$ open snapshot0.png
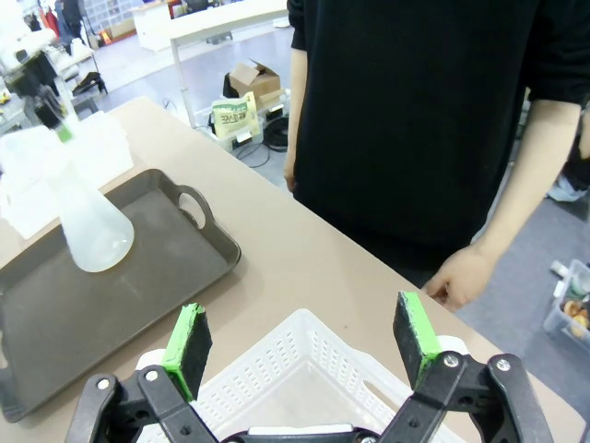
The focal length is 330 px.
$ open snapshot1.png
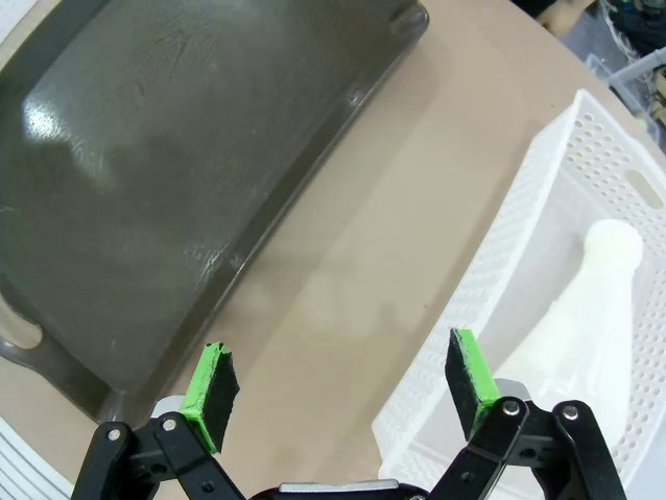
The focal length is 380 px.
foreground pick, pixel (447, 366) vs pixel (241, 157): pixel (447, 366)
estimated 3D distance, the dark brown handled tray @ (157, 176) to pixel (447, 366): 8.4 inches
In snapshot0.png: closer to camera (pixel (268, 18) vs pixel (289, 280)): pixel (289, 280)
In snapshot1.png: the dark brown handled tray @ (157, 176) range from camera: 9.3 inches
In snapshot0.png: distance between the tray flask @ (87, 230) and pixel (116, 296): 3.7 inches
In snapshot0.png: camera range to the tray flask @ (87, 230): 14.6 inches
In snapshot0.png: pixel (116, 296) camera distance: 15.2 inches
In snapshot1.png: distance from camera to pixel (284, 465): 9.0 inches
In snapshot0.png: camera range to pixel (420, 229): 18.0 inches
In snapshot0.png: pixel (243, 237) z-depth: 17.5 inches
